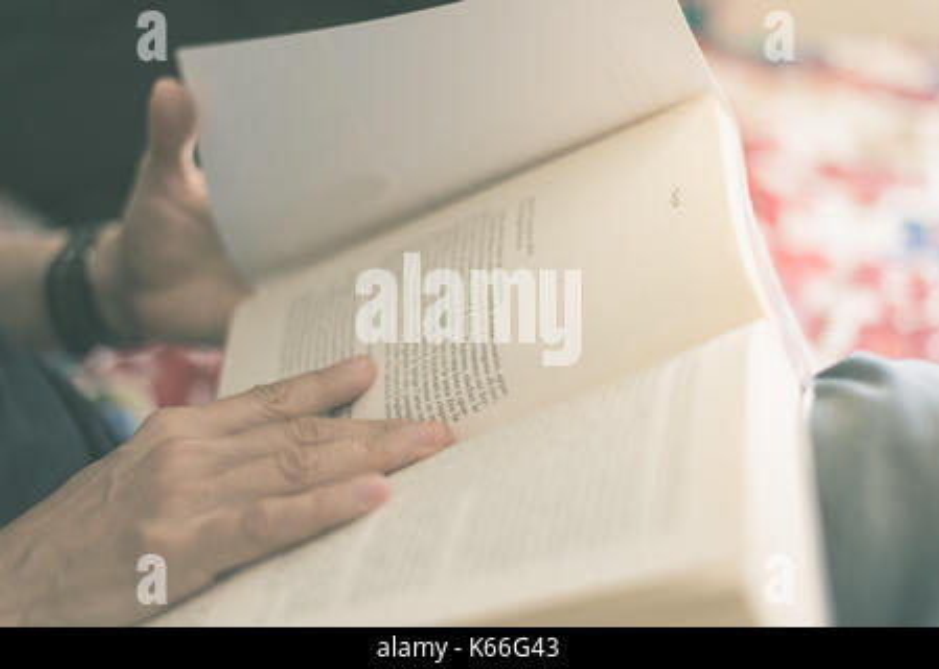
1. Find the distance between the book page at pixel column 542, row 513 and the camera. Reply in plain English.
Estimated at 0.422 m.
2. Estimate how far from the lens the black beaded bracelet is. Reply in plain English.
It's 0.669 m away.
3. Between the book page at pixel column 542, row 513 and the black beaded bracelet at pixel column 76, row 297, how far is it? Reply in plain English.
It's about 0.327 m.
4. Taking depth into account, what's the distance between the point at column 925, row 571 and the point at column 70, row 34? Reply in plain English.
Somewhere around 0.536 m.
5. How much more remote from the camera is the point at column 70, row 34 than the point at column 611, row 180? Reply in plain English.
I'd say 0.263 m.
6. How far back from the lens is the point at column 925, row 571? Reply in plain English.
Roughly 0.432 m from the viewpoint.
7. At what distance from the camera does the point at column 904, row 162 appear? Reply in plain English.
The point at column 904, row 162 sits about 0.792 m away.
